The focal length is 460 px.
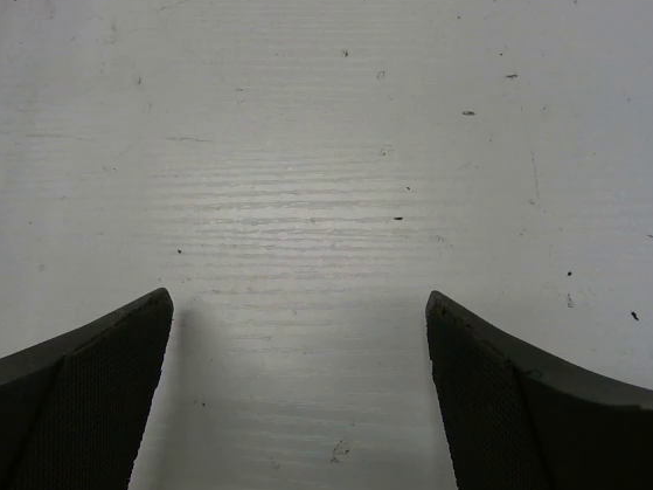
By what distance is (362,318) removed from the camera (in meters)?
0.153

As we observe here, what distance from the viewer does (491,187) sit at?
0.528ft

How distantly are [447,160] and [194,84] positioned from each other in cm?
10.1

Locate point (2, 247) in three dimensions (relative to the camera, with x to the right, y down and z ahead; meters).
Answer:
(-0.121, 0.001, 0.167)

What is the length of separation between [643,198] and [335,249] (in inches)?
4.17

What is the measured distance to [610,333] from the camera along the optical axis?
0.148 m

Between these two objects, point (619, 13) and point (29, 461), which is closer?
point (29, 461)

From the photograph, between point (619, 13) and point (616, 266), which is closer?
point (616, 266)

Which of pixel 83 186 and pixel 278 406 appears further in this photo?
pixel 83 186

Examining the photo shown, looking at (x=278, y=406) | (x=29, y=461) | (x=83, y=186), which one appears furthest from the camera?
(x=83, y=186)

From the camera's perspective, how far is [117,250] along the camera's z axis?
0.164 m

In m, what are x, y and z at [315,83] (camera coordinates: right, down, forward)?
(-0.004, -0.061, 0.174)

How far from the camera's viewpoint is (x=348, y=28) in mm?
179

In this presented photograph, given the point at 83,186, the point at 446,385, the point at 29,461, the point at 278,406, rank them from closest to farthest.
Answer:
the point at 29,461 < the point at 446,385 < the point at 278,406 < the point at 83,186

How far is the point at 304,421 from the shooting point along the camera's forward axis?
0.147 meters

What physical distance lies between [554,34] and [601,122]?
3.8 cm

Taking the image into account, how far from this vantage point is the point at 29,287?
163 mm

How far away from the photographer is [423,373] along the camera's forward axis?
0.487 ft

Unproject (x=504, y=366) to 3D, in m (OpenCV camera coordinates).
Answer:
(0.034, 0.023, 0.088)

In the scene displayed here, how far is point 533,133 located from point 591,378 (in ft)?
0.352

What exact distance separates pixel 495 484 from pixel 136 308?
3.83 inches

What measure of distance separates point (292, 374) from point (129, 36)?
149mm

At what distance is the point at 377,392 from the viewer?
148 millimetres
